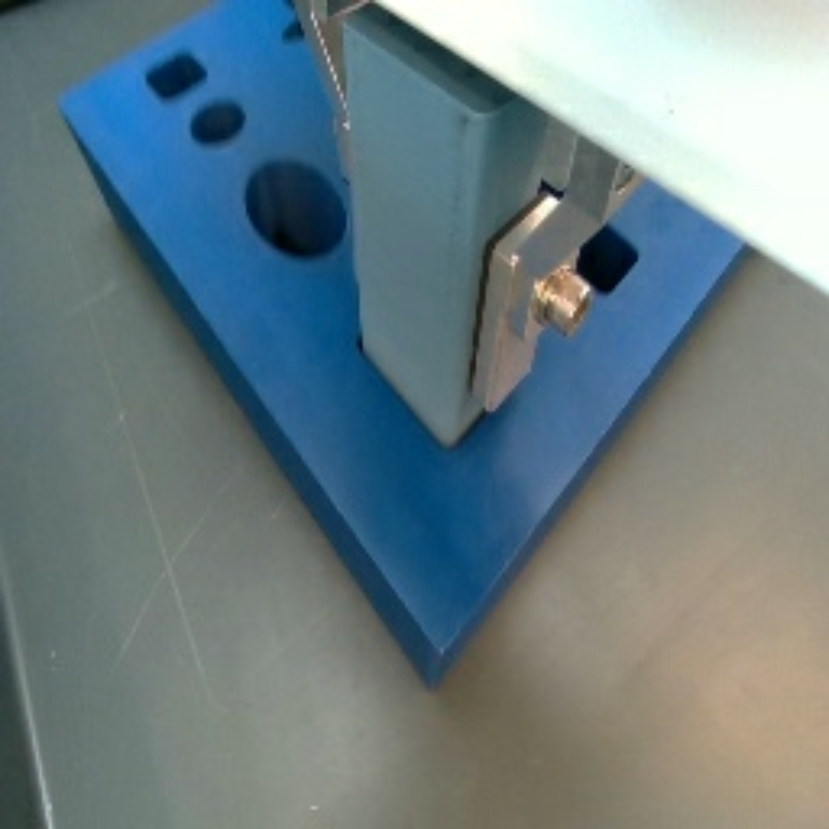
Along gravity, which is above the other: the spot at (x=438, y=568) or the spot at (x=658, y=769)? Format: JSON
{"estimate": "spot at (x=438, y=568)"}

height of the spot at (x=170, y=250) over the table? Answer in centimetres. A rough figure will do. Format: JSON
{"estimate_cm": 5}

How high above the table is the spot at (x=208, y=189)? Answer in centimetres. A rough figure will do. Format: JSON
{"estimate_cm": 5}

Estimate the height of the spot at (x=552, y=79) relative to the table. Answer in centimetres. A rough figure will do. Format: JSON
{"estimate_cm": 13}

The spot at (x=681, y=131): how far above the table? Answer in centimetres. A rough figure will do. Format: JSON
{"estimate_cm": 14}

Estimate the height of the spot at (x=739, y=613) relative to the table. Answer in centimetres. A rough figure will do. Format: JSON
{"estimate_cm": 0}

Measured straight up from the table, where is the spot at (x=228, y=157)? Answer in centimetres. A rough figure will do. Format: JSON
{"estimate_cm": 5}

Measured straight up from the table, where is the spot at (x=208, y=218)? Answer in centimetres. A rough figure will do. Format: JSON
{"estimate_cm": 5}

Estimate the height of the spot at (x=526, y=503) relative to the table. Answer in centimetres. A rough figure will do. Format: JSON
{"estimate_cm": 5}

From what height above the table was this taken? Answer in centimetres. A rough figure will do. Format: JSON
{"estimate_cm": 18}

